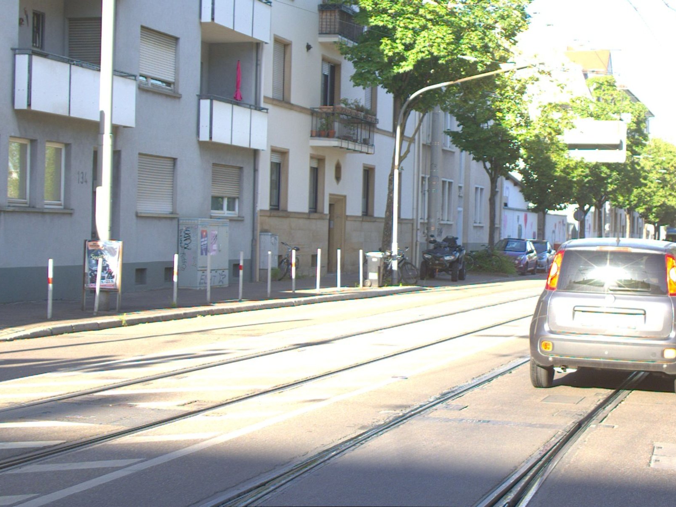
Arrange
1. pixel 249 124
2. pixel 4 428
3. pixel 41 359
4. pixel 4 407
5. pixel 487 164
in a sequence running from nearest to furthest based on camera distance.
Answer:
pixel 4 428
pixel 4 407
pixel 41 359
pixel 249 124
pixel 487 164

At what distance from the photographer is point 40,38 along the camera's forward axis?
2948cm

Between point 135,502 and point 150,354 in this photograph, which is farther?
point 150,354

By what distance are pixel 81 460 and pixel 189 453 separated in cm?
83

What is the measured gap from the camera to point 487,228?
6695 cm

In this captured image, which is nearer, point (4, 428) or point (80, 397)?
point (4, 428)

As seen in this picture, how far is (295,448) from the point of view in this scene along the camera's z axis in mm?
10028

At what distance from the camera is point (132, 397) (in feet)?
42.4

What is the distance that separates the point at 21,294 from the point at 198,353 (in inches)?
390

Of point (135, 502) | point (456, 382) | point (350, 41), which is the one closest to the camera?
point (135, 502)

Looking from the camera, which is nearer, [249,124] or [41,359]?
[41,359]

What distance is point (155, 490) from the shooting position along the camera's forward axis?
837cm

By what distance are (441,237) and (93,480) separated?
140 feet

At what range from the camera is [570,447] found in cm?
1061

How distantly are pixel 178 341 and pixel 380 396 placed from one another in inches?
277

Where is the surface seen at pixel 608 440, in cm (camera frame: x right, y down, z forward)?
(206, 142, 1109)

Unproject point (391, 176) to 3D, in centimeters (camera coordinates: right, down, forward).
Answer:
(188, -269, 5070)

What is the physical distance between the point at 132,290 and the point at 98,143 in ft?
15.7

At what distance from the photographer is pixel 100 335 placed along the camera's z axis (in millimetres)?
21044

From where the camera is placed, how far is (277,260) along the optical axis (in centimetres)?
3922

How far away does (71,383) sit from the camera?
1389 centimetres

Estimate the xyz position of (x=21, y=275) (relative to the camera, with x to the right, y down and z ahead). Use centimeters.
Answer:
(-582, 40, 2660)

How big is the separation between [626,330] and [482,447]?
358cm
